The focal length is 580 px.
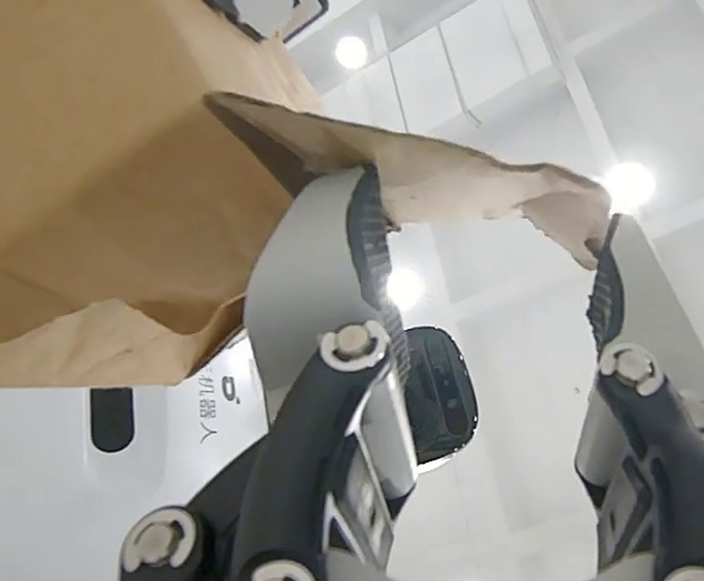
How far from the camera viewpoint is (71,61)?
100 millimetres

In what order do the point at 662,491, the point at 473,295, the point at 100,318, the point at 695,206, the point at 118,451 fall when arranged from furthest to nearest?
1. the point at 473,295
2. the point at 695,206
3. the point at 118,451
4. the point at 100,318
5. the point at 662,491

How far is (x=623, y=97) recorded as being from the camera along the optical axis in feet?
15.32

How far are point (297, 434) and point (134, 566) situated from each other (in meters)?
0.02

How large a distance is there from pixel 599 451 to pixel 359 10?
6955 mm

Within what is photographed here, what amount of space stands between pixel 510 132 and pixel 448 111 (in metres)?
0.78

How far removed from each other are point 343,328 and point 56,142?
2.14 inches

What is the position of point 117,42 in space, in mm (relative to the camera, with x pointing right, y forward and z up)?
(-38, 98, 40)

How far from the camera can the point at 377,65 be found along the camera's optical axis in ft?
21.59

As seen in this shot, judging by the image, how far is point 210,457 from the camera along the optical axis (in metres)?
0.43

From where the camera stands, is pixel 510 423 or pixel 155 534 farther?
pixel 510 423

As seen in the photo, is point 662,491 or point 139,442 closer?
point 662,491

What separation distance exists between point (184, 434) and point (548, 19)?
232.75 inches

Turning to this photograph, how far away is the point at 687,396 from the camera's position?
8.4 cm

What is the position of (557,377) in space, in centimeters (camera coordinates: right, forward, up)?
(179.4, 490.7, -78.4)

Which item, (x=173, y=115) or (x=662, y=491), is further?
(x=173, y=115)

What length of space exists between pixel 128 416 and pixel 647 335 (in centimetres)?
37.9

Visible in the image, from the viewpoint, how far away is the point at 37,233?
10.3 centimetres

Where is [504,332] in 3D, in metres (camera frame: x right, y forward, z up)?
(1.412, 5.260, -0.409)

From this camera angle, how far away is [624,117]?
4663 millimetres

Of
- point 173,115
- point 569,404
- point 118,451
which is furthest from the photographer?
point 569,404

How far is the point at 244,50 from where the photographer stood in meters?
0.13

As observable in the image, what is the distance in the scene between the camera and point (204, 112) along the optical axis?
0.312ft
